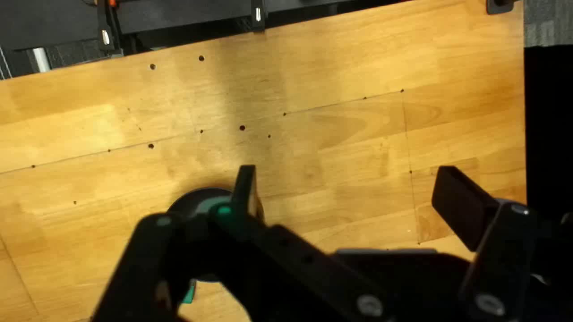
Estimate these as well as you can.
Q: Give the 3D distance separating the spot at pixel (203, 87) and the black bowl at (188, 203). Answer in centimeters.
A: 20.4 centimeters
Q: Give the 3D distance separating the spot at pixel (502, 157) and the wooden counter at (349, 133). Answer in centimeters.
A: 30.3 centimeters
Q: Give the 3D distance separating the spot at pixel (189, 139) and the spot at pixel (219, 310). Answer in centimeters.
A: 33.8 centimeters
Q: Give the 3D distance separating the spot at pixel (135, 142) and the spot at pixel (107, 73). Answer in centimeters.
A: 12.2 centimeters
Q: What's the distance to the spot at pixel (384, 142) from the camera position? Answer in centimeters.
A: 60.6 centimeters
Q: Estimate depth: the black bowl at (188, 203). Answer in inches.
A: 22.8 inches
